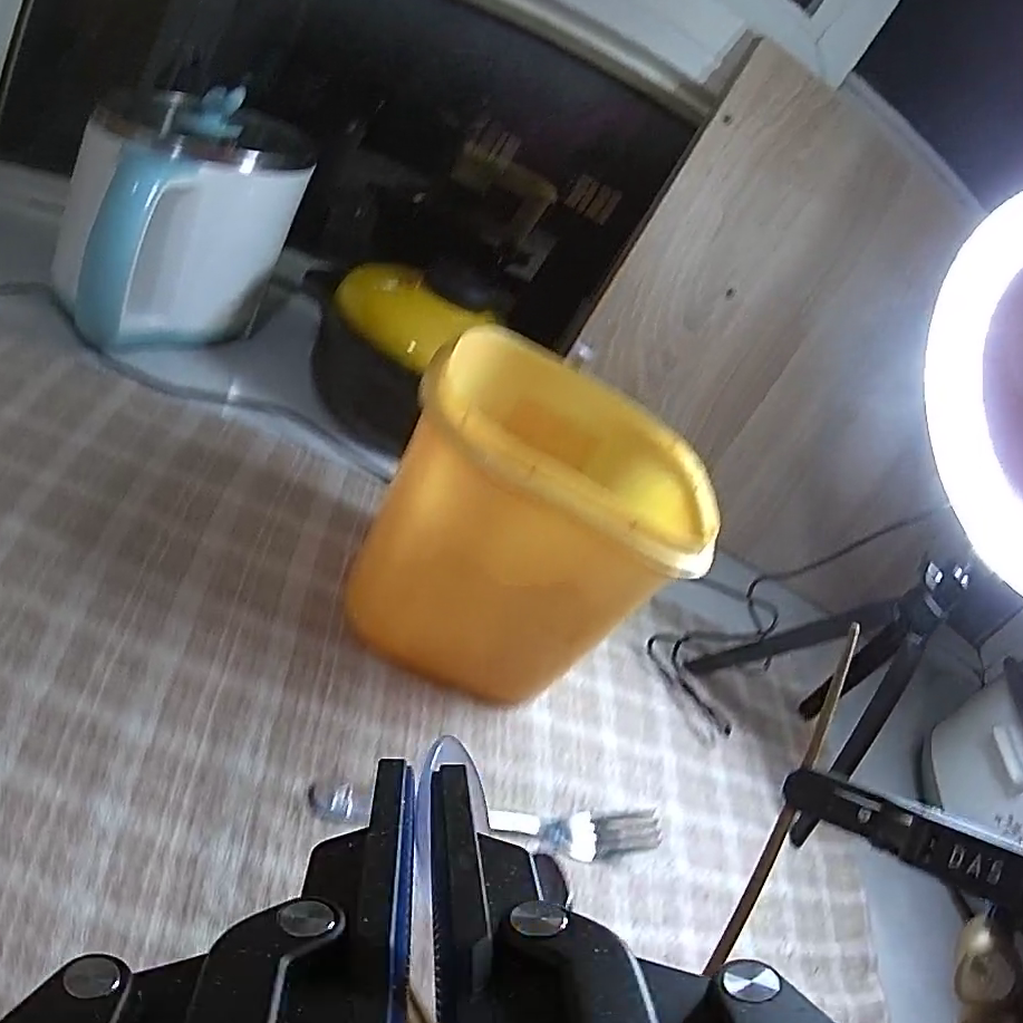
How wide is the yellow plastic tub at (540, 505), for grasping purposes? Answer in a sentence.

It measures about 0.120 meters.

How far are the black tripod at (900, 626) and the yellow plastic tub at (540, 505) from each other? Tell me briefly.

Best guess: 0.280 meters.

